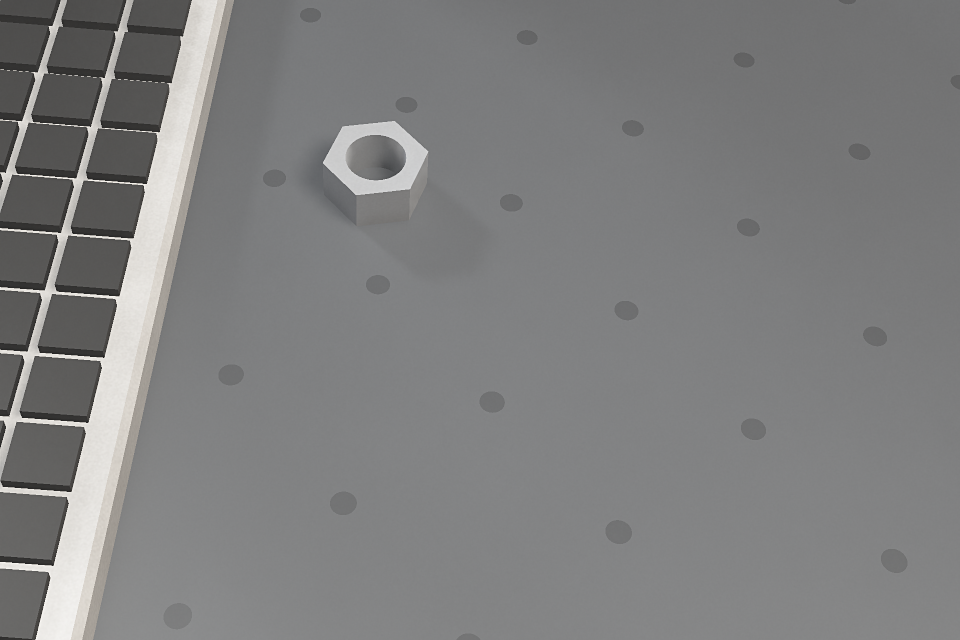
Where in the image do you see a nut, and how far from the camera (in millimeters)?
[379, 153], 429 millimeters

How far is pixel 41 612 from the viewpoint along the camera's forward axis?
13.09 inches

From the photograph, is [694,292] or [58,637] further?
[694,292]

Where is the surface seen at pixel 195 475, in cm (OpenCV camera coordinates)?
(-7.0, 3.8, 37.2)

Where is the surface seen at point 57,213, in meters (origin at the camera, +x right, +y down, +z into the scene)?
(-0.111, -0.028, 0.395)

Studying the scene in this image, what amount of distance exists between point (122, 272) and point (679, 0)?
20.4 centimetres

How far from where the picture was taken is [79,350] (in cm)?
37.1

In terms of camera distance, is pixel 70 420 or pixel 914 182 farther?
pixel 914 182

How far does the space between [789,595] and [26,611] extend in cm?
17.6

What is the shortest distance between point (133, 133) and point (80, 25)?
0.048 m

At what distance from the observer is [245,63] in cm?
45.5

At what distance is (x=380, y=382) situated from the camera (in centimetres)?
39.1

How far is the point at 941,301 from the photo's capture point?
417 millimetres

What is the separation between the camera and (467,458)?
37.9 cm

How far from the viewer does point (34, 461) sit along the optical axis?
35.2 cm

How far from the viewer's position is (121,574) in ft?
1.164

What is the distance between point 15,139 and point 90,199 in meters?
0.033

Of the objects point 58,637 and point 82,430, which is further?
point 82,430
